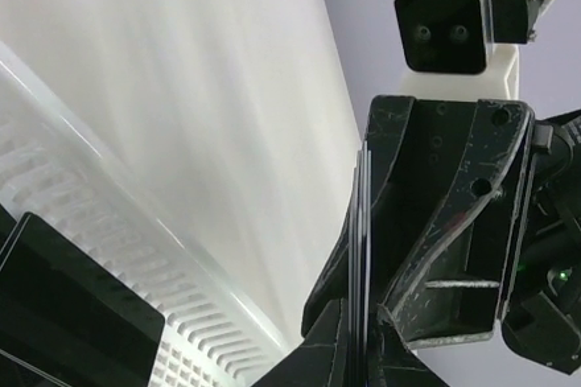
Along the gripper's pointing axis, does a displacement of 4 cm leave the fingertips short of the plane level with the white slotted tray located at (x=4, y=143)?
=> yes
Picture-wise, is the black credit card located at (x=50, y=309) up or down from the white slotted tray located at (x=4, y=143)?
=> down
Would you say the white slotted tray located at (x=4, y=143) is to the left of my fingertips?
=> yes
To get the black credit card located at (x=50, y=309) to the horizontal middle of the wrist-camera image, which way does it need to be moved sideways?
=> right
